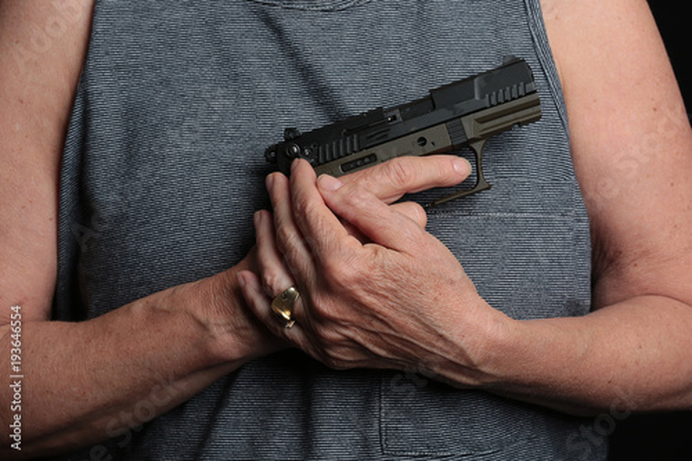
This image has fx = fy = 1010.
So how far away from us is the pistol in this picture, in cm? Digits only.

62

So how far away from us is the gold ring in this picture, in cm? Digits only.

58

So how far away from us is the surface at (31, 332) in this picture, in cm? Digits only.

63

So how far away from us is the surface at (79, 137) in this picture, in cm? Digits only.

64

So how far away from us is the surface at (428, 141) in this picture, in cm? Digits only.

62

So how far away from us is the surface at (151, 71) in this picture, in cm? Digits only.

64

